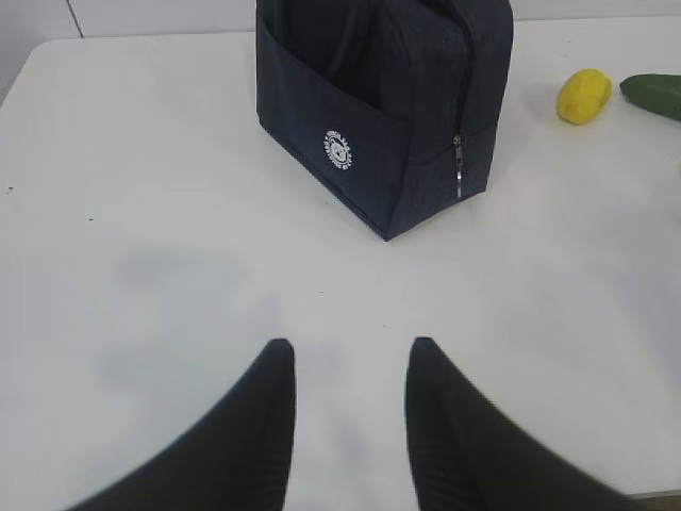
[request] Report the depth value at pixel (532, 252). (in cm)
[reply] About 43.3 cm from the camera.
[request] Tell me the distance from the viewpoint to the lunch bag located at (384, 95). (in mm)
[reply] 355 mm from the camera.
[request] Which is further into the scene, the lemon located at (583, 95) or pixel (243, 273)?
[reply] Farther: the lemon located at (583, 95)
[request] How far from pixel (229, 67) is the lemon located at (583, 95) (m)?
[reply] roughly 0.381 m
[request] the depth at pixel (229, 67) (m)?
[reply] Roughly 0.607 m.
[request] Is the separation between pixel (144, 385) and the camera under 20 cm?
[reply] No.
